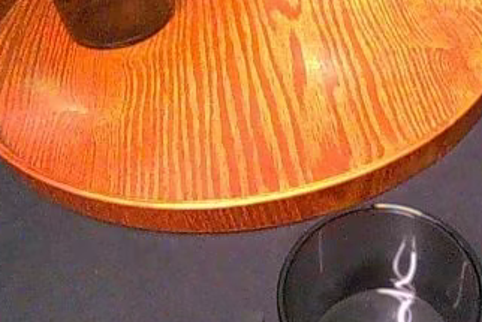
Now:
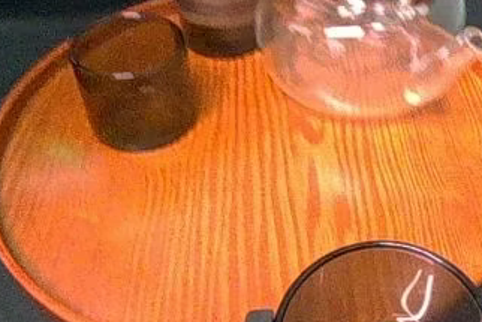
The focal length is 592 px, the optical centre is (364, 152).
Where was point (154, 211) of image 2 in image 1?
[142, 96]
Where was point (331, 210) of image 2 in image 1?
[318, 72]
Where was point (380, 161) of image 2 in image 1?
[361, 24]
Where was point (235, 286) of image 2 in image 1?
[231, 148]
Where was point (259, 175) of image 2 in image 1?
[242, 52]
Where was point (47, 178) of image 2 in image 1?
[30, 82]
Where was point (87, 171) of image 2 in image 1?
[70, 71]
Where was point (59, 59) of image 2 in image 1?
out of view
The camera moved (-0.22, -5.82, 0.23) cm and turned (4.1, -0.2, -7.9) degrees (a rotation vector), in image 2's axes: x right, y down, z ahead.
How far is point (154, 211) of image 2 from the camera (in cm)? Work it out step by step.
In image 1: (142, 96)
Lens distortion: small
Without the rotation = (142, 96) rotated by (-4.1, 0.2, 7.9) degrees = (152, 109)
Disparity in y = 109 - 211 = -102 px
Pixels from centre = 109 - 152 = -43 px
Depth = (focal length * move down - pixels from centre * move ahead) / disparity = (592 * (-5.82) - (-43) * 0.23) / (-102) = (-3445.44 - (-9.89)) / (-102) = -3435.55 / (-102) = 33.7 cm
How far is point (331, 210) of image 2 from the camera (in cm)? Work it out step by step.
In image 1: (318, 72)
Lens distortion: small
Without the rotation = (318, 72) rotated by (-4.1, 0.2, 7.9) degrees = (329, 109)
Disparity in y = 109 - 210 = -101 px
Pixels from centre = 109 - 152 = -43 px
Depth = (focal length * move down - pixels from centre * move ahead) / disparity = (592 * (-5.82) - (-43) * 0.23) / (-101) = (-3445.44 - (-9.89)) / (-101) = -3435.55 / (-101) = 34.0 cm
